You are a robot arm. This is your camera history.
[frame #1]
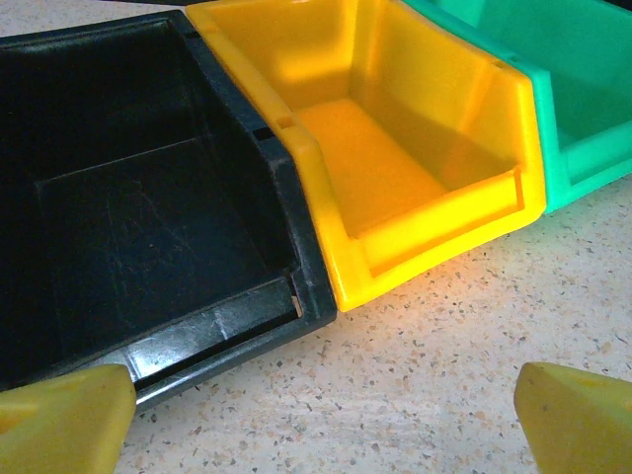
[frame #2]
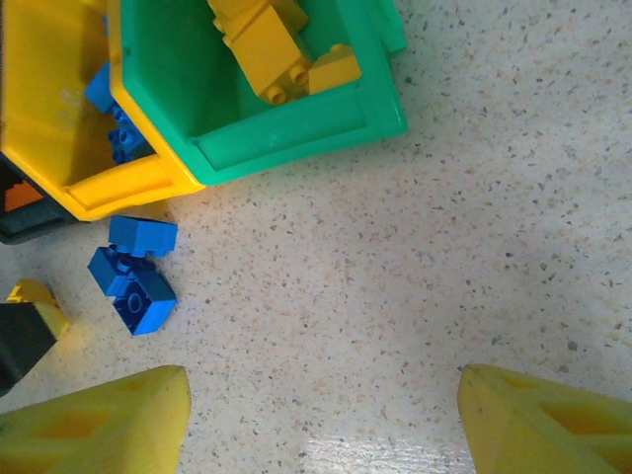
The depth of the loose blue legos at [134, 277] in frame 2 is 26 centimetres.
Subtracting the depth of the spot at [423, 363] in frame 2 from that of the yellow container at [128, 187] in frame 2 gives 6 centimetres.
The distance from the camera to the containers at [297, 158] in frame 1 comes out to 14 centimetres.
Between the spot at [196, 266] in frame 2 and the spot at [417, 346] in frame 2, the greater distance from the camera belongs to the spot at [196, 266] in frame 2.
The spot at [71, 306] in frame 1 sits 18 centimetres from the camera.
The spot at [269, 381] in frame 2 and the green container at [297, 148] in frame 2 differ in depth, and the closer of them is the green container at [297, 148] in frame 2.
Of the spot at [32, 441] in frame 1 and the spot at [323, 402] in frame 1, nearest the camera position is the spot at [32, 441] in frame 1.
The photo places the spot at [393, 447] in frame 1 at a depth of 15 centimetres.
